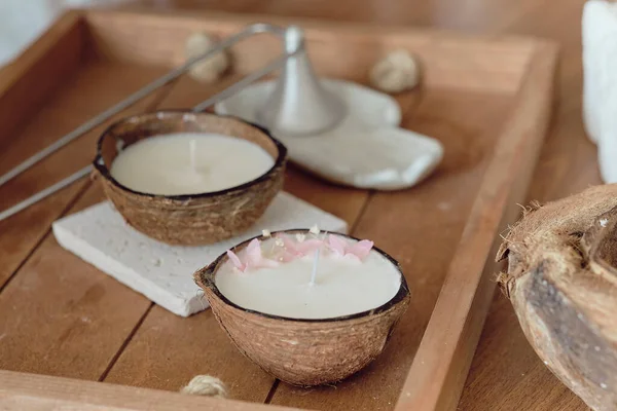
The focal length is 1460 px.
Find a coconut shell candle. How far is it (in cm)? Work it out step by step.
Position in the image: (306, 303)
Edge pixels: (197, 283), (403, 311)
Apparent span = √((403 − 197)² + (311 − 283)²) = 208 px
Actual span ≈ 9.1 cm
Depth = focal length × actual span ÷ apparent span = 1460 × 9.1 ÷ 208 = 63.9 cm
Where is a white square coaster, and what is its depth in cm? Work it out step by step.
Position in the image: (164, 258)
Edge pixels: (65, 248), (347, 229)
Apparent span = √((347 − 65)² + (248 − 229)²) = 283 px
Actual span ≈ 14.4 cm
Depth = focal length × actual span ÷ apparent span = 1460 × 14.4 ÷ 283 = 74.3 cm
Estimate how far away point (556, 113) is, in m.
0.90
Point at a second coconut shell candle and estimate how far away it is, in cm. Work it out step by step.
Position in the image: (189, 175)
Edge pixels: (95, 169), (282, 181)
Apparent span = √((282 − 95)² + (181 − 169)²) = 187 px
Actual span ≈ 9.6 cm
Depth = focal length × actual span ÷ apparent span = 1460 × 9.6 ÷ 187 = 75.0 cm
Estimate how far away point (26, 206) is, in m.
0.79
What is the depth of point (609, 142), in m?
0.80
